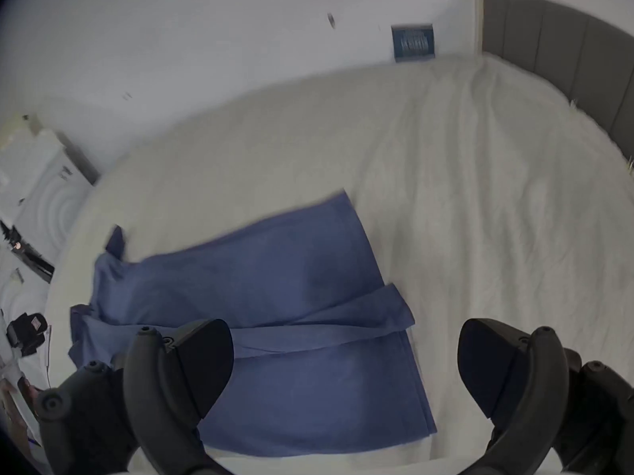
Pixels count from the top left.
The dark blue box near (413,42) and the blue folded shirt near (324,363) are 103.2 centimeters apart.
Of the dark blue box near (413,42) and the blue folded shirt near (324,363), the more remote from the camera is the dark blue box.
